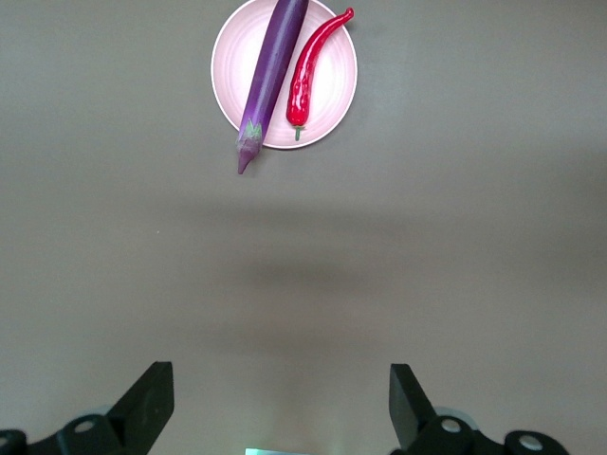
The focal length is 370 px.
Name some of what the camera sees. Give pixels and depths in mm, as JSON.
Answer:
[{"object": "red chili pepper", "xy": [311, 70], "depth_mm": 495}, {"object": "purple eggplant", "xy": [269, 81], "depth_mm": 476}, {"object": "pale pink plate", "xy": [333, 108], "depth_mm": 515}]

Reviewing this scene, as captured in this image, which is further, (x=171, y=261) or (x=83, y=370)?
(x=83, y=370)

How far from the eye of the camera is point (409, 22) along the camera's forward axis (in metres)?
0.497

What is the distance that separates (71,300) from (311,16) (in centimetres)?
57.8

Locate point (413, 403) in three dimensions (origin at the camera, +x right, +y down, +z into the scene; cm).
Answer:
(3.5, 5.5, 11.8)

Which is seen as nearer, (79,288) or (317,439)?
(79,288)

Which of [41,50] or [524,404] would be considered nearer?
[41,50]

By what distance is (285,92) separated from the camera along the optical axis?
1.698 ft

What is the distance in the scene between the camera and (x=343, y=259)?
57.9 centimetres

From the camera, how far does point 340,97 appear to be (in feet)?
1.668

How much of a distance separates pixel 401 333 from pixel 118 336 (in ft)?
1.568

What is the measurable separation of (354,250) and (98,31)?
48.3cm

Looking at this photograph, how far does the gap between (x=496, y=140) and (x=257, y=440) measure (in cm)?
64.1

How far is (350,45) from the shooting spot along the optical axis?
48.2cm

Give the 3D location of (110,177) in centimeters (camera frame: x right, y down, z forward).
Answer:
(-29.8, -8.2, 55.6)

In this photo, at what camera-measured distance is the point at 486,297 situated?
58.8 centimetres

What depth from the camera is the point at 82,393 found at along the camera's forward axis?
2.131 ft

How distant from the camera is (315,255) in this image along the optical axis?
1.896ft
